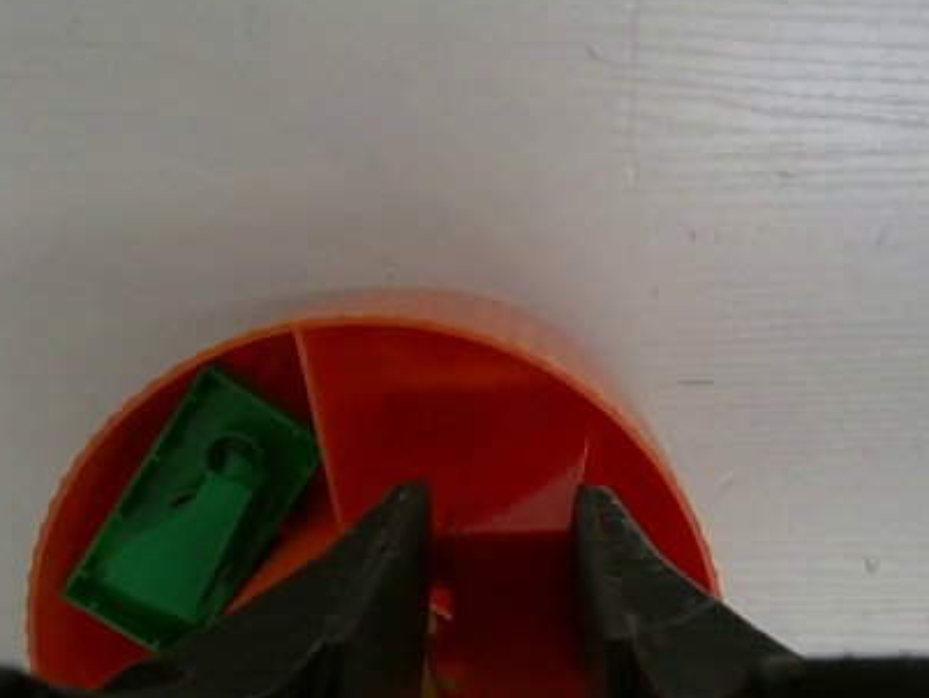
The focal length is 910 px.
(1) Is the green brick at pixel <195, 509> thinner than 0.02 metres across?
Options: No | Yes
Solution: No
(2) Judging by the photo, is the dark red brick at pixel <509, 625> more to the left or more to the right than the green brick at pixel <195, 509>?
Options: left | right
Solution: right
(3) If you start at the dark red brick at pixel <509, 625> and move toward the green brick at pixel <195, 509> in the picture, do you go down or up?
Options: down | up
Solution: up
